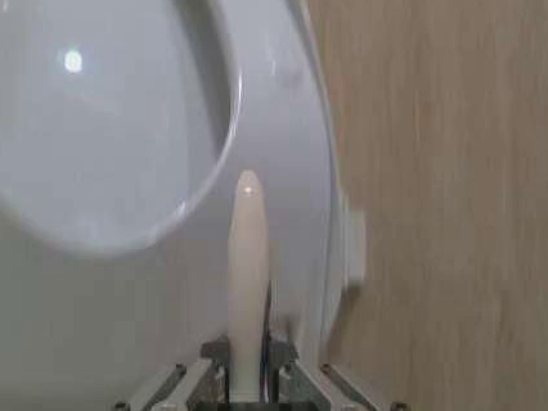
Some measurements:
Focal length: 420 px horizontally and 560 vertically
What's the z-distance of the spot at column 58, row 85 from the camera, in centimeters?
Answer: approximately 32.1 centimeters
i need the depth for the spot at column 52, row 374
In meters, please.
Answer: approximately 0.246 meters
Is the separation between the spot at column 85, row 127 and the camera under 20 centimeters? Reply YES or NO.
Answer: NO
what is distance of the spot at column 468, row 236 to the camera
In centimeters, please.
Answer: approximately 53.7 centimeters
